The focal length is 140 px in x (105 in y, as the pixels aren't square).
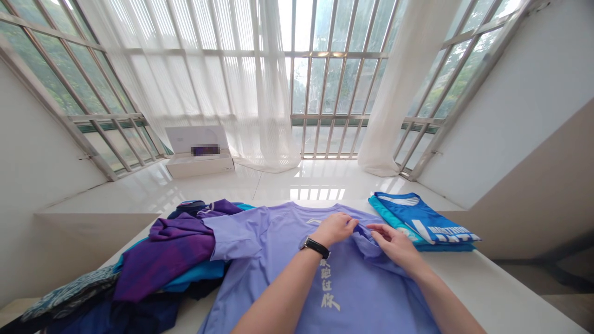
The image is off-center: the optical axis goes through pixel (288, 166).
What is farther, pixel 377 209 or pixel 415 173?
pixel 415 173

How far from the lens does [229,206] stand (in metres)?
0.462

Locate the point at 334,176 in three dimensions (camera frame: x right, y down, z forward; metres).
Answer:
(0.421, 0.127, 1.323)

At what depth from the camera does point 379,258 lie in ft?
1.089

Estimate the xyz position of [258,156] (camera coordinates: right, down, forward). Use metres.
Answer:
(-0.227, -0.090, 1.047)

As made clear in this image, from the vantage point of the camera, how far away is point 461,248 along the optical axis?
14.40 inches

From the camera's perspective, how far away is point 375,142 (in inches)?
36.95

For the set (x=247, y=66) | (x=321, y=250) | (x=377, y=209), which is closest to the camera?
(x=321, y=250)

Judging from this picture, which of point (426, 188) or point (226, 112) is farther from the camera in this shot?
point (226, 112)

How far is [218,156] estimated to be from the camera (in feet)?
3.406

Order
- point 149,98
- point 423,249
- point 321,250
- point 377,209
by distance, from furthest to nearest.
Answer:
1. point 149,98
2. point 377,209
3. point 423,249
4. point 321,250

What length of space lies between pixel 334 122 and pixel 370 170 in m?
0.502

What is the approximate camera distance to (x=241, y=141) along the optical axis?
3.408 feet

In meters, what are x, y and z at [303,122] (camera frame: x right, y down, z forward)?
(0.100, -0.410, 1.023)

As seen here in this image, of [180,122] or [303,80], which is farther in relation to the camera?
[180,122]

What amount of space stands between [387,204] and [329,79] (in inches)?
38.91

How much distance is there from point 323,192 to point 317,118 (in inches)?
36.63

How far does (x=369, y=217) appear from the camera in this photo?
0.468m

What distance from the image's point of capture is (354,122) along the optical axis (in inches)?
42.52

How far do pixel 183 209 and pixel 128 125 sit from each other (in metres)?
0.933

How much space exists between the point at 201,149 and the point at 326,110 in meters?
0.962

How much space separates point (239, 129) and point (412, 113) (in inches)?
41.80

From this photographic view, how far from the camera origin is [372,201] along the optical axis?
20.52 inches
